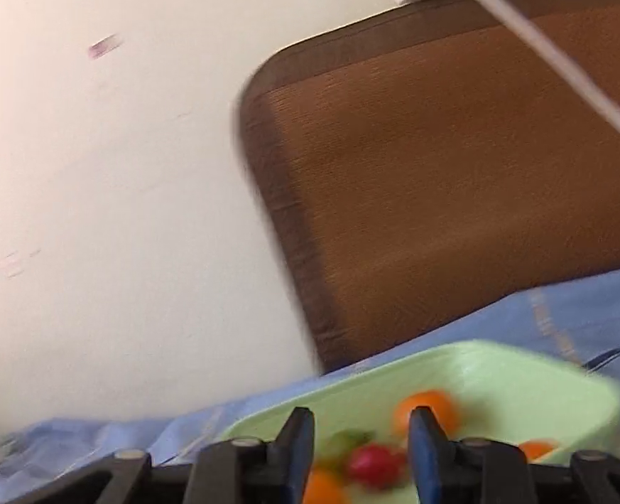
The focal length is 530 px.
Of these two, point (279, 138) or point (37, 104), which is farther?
point (37, 104)

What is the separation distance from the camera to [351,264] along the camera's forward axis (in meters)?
0.452

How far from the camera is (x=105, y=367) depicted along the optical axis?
55.5 cm

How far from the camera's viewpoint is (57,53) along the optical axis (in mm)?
507

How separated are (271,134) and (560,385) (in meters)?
0.305

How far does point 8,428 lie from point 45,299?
220 millimetres

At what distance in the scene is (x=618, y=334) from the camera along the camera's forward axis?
1.097 ft

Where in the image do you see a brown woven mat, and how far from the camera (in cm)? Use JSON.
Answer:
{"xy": [463, 151], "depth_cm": 41.3}

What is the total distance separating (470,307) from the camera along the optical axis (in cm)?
43.4

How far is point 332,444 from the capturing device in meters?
0.300

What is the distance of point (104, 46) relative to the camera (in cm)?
49.4

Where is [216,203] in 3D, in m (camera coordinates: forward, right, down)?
(0.492, -0.088, -0.046)

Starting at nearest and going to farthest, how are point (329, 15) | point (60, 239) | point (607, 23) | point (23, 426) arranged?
point (607, 23) < point (329, 15) < point (60, 239) < point (23, 426)

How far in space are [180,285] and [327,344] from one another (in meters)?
0.159

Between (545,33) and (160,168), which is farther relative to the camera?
(160,168)

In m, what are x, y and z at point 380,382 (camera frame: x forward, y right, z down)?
(0.334, 0.045, 0.084)

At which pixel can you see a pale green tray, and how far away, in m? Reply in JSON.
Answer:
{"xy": [548, 371], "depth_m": 0.247}

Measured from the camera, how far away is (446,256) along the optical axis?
1.418 ft

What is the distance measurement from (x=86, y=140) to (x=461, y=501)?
1.728ft
